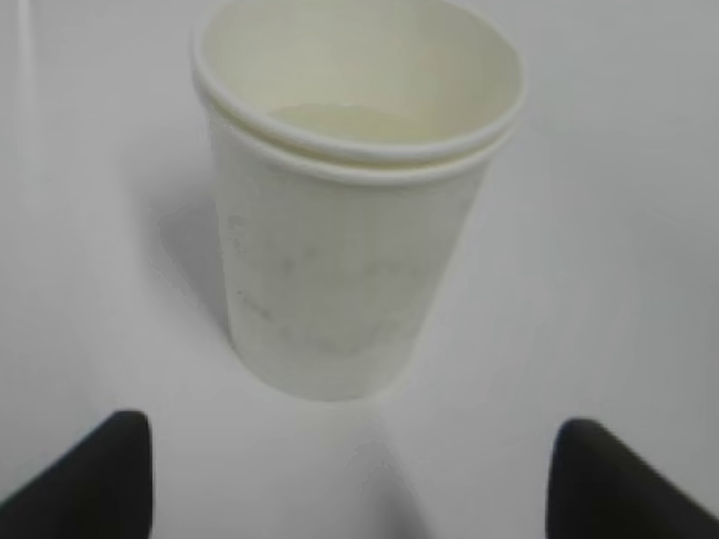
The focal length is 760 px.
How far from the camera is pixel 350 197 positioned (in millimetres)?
137

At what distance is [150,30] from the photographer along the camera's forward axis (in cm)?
32.4

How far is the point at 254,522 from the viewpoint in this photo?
0.167 meters

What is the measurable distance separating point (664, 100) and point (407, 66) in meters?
0.197

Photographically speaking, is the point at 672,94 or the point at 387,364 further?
the point at 672,94

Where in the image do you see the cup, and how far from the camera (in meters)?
(353, 216), 0.141 meters

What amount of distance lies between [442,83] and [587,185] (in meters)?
0.120

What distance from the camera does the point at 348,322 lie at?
16.7 centimetres

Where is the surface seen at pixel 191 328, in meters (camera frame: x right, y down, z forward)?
(-0.045, 0.016, 0.204)

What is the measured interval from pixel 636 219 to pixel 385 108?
122 millimetres

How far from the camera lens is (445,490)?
179 mm

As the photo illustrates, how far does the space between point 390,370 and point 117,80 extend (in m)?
0.172

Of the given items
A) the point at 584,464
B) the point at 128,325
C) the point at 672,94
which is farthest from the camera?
the point at 672,94

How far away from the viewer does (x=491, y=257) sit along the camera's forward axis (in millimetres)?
243

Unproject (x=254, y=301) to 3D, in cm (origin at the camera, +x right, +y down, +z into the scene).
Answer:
(-2.4, 0.7, 17.1)

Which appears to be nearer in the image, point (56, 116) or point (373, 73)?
point (373, 73)

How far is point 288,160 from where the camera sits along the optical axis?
13.2 cm

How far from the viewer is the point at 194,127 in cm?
27.5
